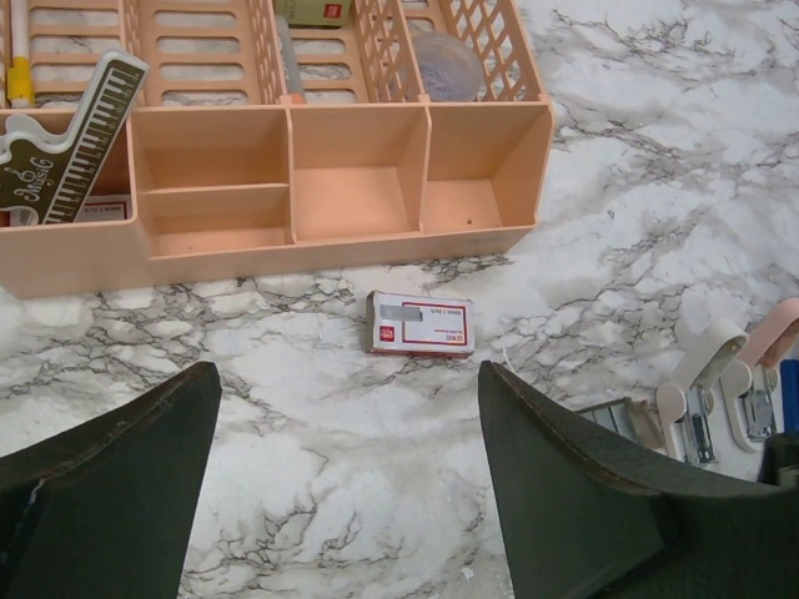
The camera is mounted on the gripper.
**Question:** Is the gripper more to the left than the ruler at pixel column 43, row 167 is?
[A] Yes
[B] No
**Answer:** B

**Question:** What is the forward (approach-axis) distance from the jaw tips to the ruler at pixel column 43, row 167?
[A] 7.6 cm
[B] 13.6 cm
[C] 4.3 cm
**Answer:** B

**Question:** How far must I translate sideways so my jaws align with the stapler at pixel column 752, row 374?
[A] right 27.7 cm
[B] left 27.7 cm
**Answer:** A

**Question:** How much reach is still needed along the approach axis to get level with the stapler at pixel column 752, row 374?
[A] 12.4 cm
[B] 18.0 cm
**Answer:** A

